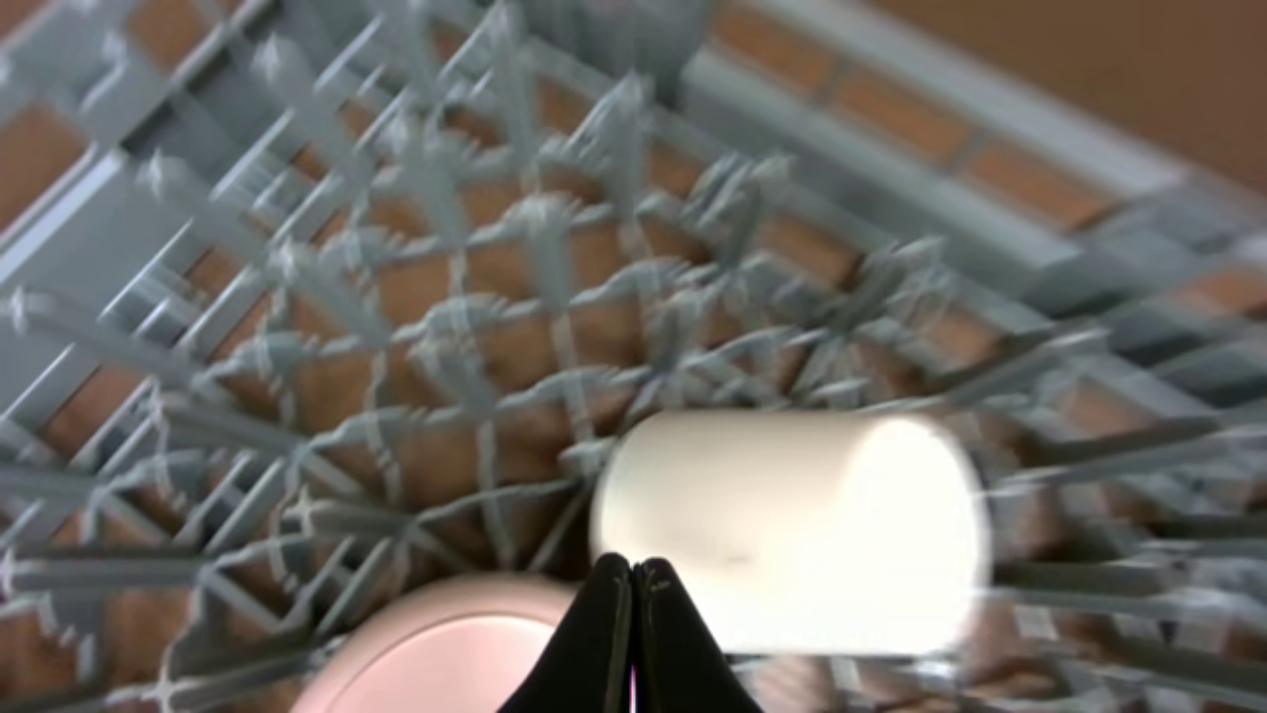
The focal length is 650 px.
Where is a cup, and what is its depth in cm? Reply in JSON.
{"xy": [806, 511], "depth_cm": 15.3}
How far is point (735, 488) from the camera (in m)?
0.162
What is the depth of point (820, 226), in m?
0.288
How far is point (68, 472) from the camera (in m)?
0.240
